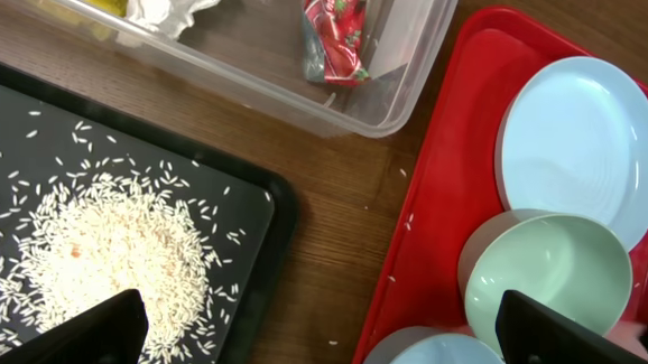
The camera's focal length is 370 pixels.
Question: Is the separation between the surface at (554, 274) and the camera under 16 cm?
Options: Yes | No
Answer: No

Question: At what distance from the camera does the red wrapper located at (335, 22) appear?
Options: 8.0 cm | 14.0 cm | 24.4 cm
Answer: 24.4 cm

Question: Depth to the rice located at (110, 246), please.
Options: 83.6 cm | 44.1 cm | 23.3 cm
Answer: 23.3 cm

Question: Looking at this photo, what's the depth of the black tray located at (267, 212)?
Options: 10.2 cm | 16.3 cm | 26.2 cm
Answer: 26.2 cm

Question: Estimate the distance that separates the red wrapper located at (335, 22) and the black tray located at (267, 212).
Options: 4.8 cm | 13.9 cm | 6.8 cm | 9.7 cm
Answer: 13.9 cm

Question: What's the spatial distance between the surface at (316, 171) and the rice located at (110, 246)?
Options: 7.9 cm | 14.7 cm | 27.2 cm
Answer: 14.7 cm

